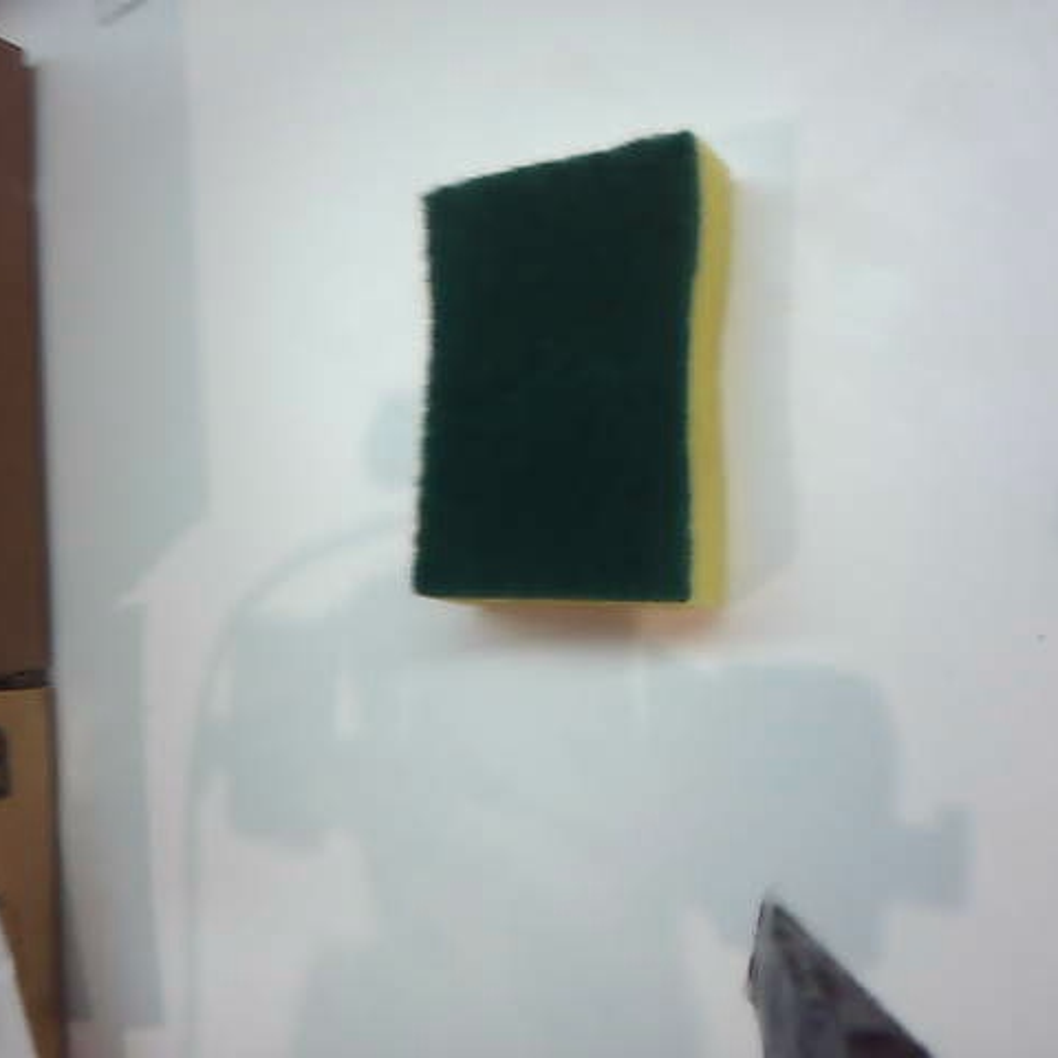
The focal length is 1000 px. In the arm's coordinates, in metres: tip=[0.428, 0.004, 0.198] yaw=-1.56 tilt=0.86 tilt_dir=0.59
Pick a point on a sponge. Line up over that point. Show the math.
Sponge: pixel (576, 270)
Going straight down, the gripper lands at: (798, 776)
Gap right in the picture ~ -0.040 m
Gap up in the picture ~ 0.115 m
Picture right, in the arm's axes = (cos(yaw), sin(yaw)) = (cos(-1.56), sin(-1.56)) = (0.011, -1.000)
Picture up, in the arm's axes = (-sin(yaw), cos(yaw)) = (1.000, 0.011)
Move = gap right * picture right + gap up * picture up = -0.040 * (0.011, -1.000) + 0.115 * (1.000, 0.011) = (0.115, 0.041) m
New position = tip + move = (0.428, 0.004) + (0.115, 0.041) = (0.543, 0.045) m
Distance to move = sqrt(0.115**2 + 0.041**2) = 0.122 m
Lined up before moving (within 0.02 m)? 0.122 >= 0.02, so no
